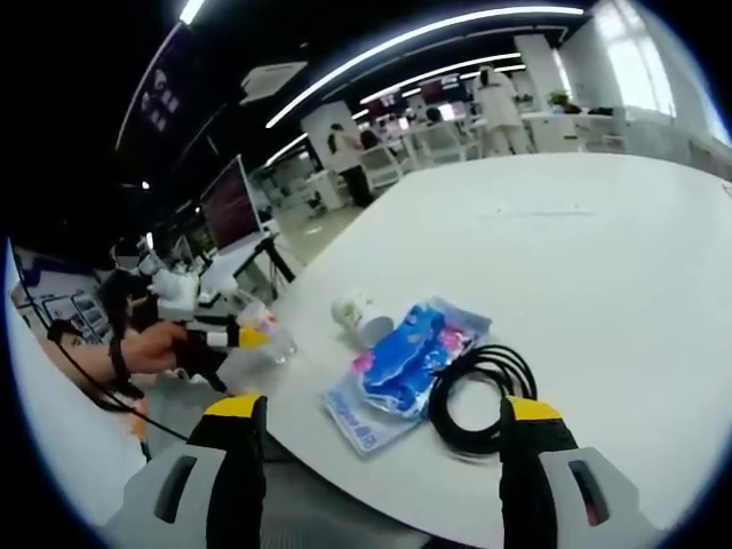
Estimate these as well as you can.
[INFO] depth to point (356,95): 347.1 centimeters
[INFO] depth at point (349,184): 316.1 centimeters
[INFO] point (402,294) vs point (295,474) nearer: Point (295,474)
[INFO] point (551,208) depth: 42.3 centimeters
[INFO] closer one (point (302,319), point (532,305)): Point (532,305)
